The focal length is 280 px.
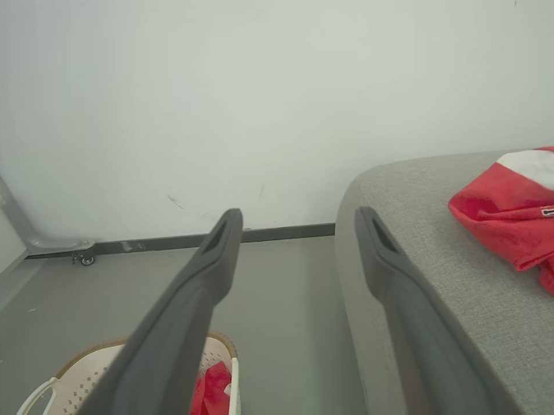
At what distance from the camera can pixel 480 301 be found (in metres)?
0.245

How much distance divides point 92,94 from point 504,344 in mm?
883

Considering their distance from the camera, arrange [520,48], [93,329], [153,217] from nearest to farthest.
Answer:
1. [520,48]
2. [93,329]
3. [153,217]

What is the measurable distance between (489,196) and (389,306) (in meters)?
0.261

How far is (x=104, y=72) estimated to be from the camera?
684mm

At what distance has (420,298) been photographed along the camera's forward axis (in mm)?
70

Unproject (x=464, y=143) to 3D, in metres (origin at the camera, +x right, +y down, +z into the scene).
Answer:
(0.479, -0.163, 0.723)

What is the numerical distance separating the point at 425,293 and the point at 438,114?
0.753 meters

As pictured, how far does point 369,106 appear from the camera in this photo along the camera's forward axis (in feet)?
2.263

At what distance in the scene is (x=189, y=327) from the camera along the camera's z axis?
7.0 cm

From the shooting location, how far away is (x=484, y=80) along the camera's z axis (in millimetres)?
643

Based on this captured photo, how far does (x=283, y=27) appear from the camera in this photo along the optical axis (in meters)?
0.620

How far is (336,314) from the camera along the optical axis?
2.191 ft

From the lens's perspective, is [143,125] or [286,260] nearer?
[143,125]

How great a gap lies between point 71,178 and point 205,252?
0.921 m

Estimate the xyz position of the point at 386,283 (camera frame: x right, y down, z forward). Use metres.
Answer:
(0.032, 0.022, 0.080)

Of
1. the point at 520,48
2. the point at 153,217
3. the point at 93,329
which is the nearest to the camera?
the point at 520,48

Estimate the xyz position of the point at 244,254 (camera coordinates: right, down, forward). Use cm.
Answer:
(-9.8, 14.5, 87.8)

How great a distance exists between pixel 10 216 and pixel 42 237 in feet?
0.345

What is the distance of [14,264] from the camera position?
0.828m

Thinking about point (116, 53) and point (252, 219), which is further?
point (252, 219)

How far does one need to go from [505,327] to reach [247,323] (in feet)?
1.805

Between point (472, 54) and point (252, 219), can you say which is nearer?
point (472, 54)
